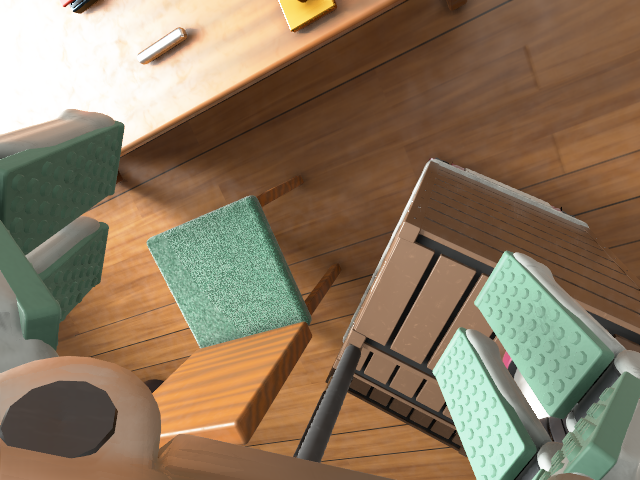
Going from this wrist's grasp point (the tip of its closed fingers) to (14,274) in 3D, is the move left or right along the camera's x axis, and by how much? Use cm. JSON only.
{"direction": "left", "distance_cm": 3.0}

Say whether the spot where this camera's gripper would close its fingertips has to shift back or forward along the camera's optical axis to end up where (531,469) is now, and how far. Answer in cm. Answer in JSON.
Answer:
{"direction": "back", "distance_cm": 2.8}

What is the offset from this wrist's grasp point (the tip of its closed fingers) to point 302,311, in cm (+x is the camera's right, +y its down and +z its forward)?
(-4.8, 21.1, 116.4)

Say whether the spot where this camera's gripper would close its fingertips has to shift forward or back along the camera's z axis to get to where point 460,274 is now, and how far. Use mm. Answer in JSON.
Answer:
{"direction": "forward", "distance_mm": 557}

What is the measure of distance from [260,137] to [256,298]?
2.153 feet

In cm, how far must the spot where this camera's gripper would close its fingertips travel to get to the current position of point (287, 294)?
116.7

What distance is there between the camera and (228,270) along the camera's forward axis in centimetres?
131.9

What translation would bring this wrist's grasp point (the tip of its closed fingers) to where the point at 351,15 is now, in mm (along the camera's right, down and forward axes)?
(59, -391, 593)

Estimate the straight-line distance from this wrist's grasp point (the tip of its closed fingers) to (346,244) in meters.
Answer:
1.538

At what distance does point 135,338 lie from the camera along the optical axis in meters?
2.178

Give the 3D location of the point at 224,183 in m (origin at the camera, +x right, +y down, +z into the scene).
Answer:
(-0.393, -0.232, 1.740)

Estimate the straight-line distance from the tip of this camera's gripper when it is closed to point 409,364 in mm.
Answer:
704

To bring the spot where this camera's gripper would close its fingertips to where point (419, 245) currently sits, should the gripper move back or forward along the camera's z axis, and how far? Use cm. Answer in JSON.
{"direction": "forward", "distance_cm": 56.3}

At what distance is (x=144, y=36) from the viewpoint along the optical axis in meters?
0.847

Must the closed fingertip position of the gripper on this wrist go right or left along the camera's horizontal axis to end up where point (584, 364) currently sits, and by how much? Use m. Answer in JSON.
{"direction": "right", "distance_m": 0.062}

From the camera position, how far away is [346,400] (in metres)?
1.898

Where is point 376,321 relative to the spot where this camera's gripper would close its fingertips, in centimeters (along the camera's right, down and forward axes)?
(10.7, 13.8, 63.0)

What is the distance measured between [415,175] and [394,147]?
0.124 meters

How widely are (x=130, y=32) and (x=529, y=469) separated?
3.243 ft

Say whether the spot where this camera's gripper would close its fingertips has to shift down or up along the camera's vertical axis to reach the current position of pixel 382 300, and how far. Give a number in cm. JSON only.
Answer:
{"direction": "down", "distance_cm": 9.8}
